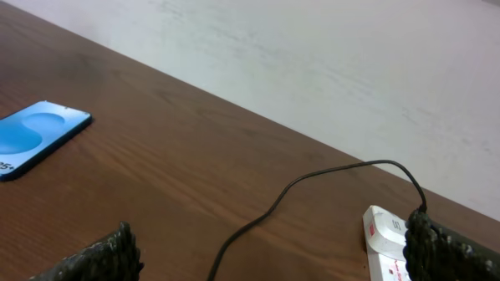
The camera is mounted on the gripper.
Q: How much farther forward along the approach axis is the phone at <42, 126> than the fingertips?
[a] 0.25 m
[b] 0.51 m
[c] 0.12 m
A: [a]
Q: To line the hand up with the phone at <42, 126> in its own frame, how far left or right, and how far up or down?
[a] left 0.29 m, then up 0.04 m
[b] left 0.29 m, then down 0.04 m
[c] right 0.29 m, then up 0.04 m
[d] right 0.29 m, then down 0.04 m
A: [b]
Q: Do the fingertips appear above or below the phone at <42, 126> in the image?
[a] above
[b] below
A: [b]
